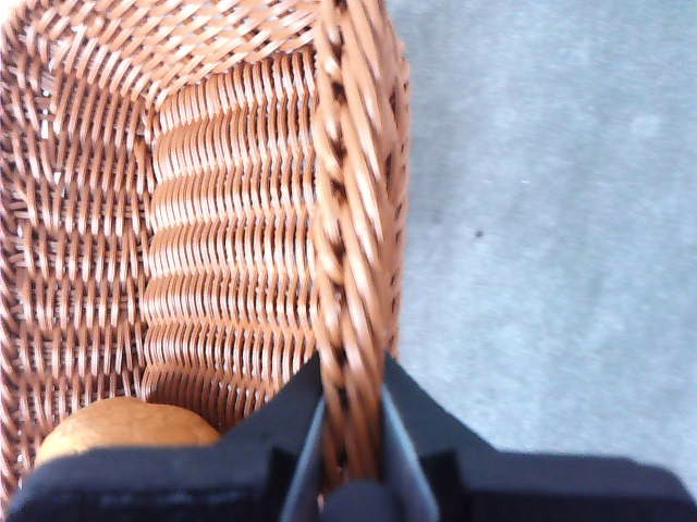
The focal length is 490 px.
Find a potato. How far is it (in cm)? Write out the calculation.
Position in the image: (125, 427)
Opposite edges: (47, 436), (199, 415)
Size in the image = √((199 − 47)² + (436 − 415)²) = 153 px
True size ≈ 5.4 cm
Distance = focal length × true size / size in the image = 490 × 5.4 / 153 = 17.3 cm
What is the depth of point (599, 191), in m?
0.219
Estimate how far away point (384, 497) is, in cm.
7.7
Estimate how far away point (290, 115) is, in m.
0.189
